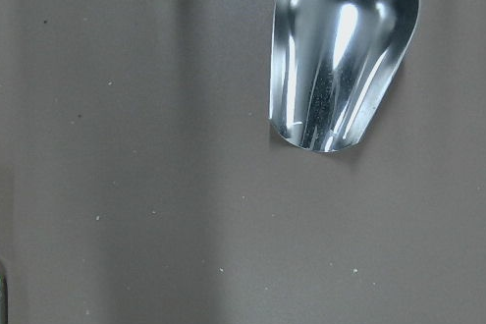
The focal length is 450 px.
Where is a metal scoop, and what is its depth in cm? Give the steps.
Position in the image: (343, 50)
Edges: (271, 53), (404, 58)
Apparent size = sqrt((404 - 271)^2 + (58 - 53)^2) = 133 px
Real size: about 9.3 cm
Depth = focal length * real size / apparent size = 450 * 9.3 / 133 = 31.5 cm
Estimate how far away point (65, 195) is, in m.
0.35
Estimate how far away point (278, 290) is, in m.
0.35
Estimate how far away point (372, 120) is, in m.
0.34
